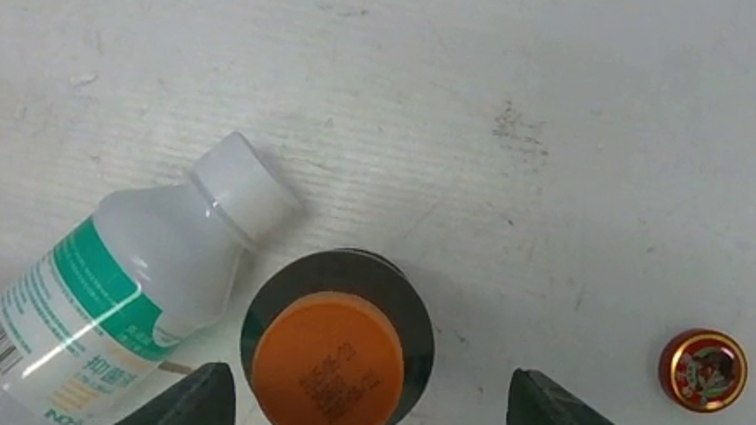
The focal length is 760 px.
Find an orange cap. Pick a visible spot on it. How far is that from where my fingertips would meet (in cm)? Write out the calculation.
Where the fingertips would meet: pixel (367, 382), depth ≈ 14.9 cm
Orange cap: pixel (330, 351), depth ≈ 13.9 cm
Ahead = object depth - fingertip depth = 13.9 - 14.9 = -1.0 cm
Right of the fingertips ≈ -0.7 cm
Down from the fingertips ≈ -0.7 cm
Straight-line distance = √(ahead² + right² + down²) = √((-1.0)² + (-0.7)² + (-0.7)²) = 1.4 cm
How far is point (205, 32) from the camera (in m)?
0.231
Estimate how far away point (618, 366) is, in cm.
23.8
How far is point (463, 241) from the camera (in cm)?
23.6
